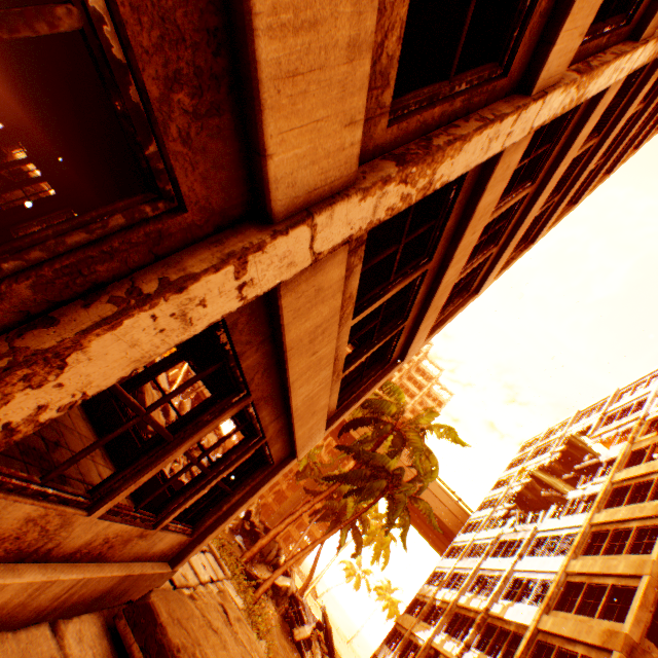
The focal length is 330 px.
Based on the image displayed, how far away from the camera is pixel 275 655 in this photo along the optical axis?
11.6 m

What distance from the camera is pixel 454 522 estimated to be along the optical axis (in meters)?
37.4

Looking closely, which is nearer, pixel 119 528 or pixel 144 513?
pixel 119 528

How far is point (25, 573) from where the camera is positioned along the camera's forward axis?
238cm

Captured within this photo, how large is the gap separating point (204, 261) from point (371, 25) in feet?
4.33

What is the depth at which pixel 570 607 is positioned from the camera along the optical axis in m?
18.2

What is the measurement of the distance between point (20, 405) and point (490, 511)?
37977 mm

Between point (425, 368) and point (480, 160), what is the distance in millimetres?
75083

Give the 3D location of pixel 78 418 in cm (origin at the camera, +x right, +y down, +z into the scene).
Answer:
(-416, 150, 547)

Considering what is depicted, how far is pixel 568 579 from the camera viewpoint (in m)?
15.8

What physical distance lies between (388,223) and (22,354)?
5272 millimetres

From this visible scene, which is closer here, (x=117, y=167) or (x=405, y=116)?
(x=405, y=116)

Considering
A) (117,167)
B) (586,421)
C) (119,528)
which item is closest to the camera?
(119,528)

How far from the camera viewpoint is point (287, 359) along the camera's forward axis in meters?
3.05

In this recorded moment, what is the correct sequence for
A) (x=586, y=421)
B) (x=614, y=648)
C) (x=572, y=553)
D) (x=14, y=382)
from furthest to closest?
(x=586, y=421)
(x=572, y=553)
(x=614, y=648)
(x=14, y=382)

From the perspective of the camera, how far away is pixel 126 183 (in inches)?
210

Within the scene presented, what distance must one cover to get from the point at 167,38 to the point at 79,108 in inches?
216

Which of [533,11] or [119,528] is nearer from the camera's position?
[533,11]

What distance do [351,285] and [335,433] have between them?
5209 centimetres

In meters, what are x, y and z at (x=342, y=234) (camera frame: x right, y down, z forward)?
(0.09, -0.64, 2.25)

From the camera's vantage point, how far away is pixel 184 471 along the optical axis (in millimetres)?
3543

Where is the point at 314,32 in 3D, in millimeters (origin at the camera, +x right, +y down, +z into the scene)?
(-60, -1185, 1314)

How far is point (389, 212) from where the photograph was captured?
8.18 feet
